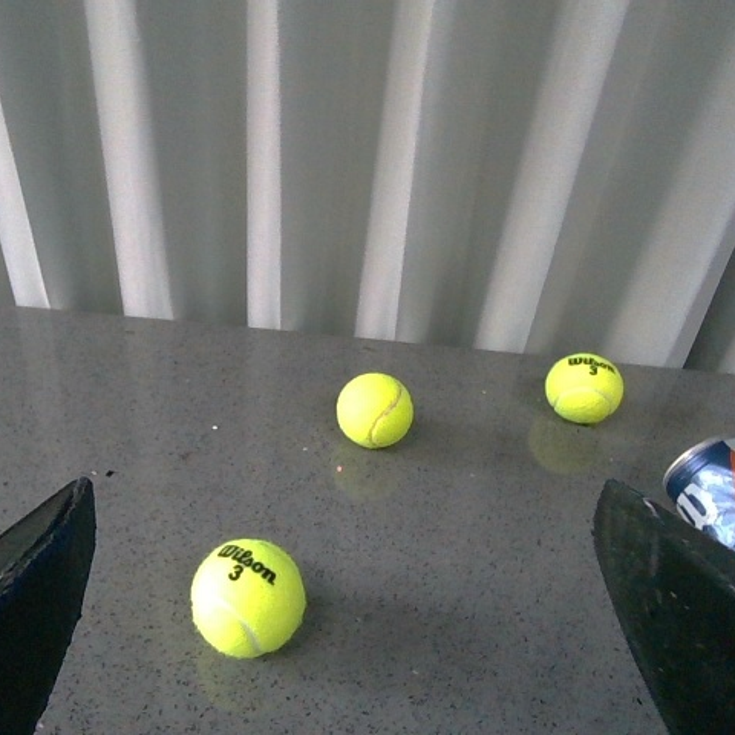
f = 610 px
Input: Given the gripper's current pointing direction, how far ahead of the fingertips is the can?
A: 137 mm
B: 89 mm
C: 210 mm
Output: C
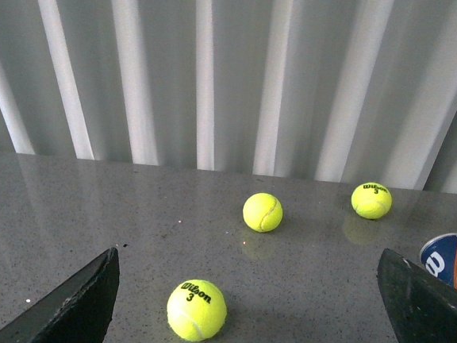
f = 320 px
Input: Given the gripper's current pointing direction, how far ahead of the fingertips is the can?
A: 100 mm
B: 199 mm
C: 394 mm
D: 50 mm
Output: B
